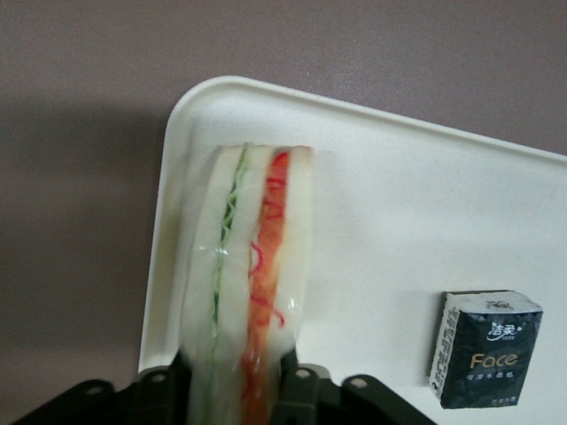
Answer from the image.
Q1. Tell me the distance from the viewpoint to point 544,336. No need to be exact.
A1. It's about 0.25 m away.

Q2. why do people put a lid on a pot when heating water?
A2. A lid traps heat and steam, so the water boils faster and uses less energy.

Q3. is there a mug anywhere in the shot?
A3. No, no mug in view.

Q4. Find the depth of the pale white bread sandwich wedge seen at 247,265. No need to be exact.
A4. Depth: 0.13 m.

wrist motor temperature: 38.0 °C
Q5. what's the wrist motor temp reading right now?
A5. The wrist motor is reading 38.0 °C.

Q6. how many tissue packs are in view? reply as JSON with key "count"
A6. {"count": 1}

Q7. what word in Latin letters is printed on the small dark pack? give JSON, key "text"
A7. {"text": "Face"}

